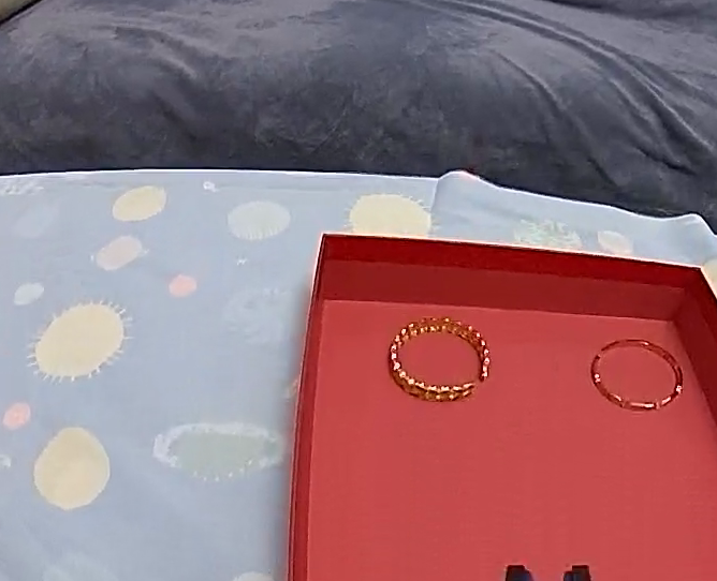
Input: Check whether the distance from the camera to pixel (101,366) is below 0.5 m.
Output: Yes
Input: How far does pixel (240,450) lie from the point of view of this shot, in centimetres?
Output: 32.6 cm
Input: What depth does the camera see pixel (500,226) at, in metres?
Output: 0.484 m
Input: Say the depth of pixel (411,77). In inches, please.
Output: 34.9 in
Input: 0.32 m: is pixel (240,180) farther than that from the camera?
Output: Yes
